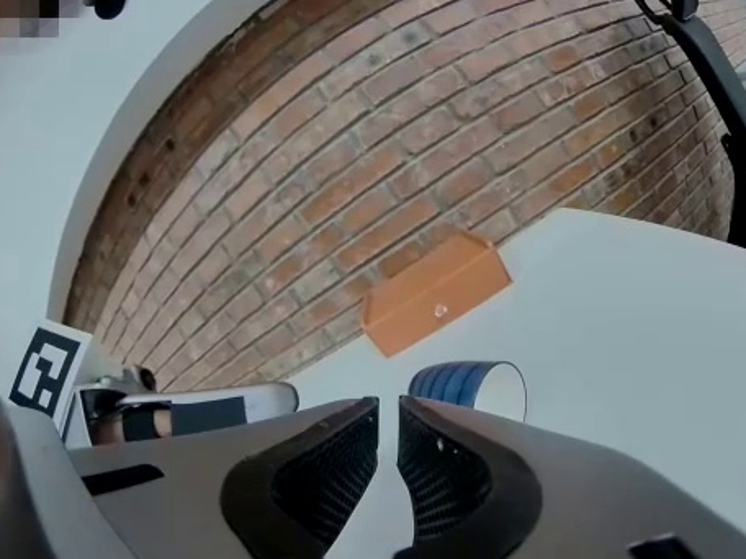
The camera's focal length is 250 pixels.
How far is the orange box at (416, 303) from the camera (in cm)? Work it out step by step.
Physical size ≈ 23.6 cm
Endpoints: (368, 334), (497, 251)
Apparent size = √((497 − 368)² + (334 − 251)²) = 153 px
Distance from the camera = focal length × physical size / apparent size = 250 × 23.6 / 153 = 38.6 cm
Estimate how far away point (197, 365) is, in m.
0.607
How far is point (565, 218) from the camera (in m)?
0.401
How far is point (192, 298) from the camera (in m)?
0.538
